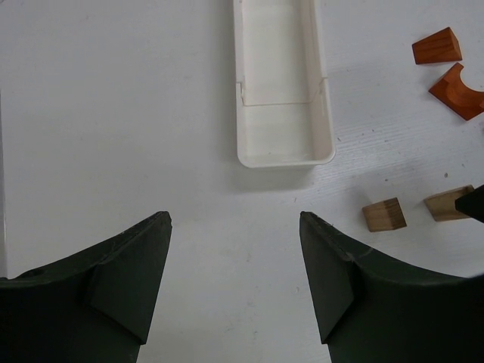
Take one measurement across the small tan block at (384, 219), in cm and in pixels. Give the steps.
True size ≈ 2.9 cm
Opposite edges: (379, 202), (388, 230)
Apparent size = √((388 - 379)² + (230 - 202)²) = 29 px
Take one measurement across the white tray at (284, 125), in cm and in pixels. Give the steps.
True size ≈ 9.6 cm
Opposite edges: (236, 84), (326, 81)
Apparent size = √((326 - 236)² + (84 - 81)²) = 90 px
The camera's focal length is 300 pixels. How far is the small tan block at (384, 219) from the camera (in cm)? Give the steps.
Distance = focal length × true size / apparent size = 300 × 2.9 / 29 = 30.0 cm
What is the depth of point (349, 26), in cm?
38.8
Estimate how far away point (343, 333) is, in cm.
8.3
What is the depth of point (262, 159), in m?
0.356
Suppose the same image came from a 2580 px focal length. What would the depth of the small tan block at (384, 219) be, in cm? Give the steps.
Distance = focal length × true size / apparent size = 2580 × 2.9 / 29 = 258.0 cm
